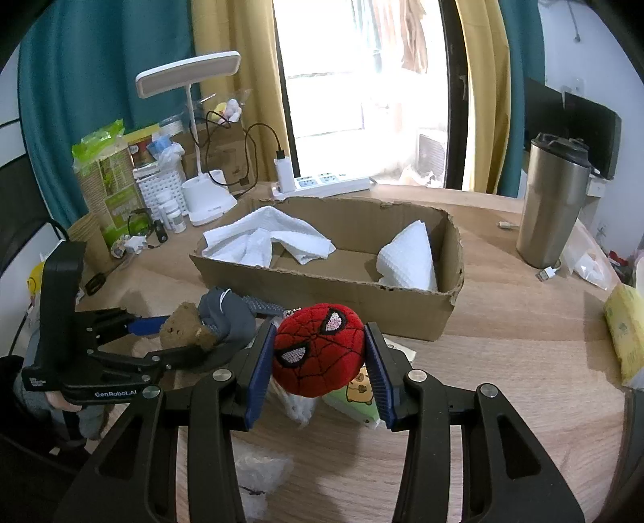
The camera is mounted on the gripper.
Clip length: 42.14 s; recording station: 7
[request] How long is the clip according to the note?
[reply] 42.14 s
[request] Distance of point (274, 141) from the lens? A rough figure will do. Tell me briefly.
[reply] About 580 mm.
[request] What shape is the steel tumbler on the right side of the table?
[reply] Roughly cylindrical
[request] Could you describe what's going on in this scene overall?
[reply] Black gripper jaws with blue pads hold a red Spider-Man head above a cluttered wooden table. Behind it are an open cardboard box with white cloths or tissues, a white lamp, a steel tumbler and various packages. A bright window with teal and yellow curtains is in the background, and another black gripper is on the left.
[request] Along the viewing direction, how far away is the open cardboard box at pixel (322, 290)? A rough figure will do. Tell me briefly.
[reply] 191 mm from the camera.
[request] Going by depth from the camera, is point (331, 308) the nearer one relative to the power strip at pixel (322, 183)? (yes/no)
[reply] Yes.
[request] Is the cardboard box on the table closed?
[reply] No, it's open.
[request] Not the pixel distance, the real one: how far is the red Spider-Man plush ball at pixel (317, 350) from the white desk lamp at pixel (201, 193)? A rough figure will do. Tell me briefly.
[reply] Around 448 mm.
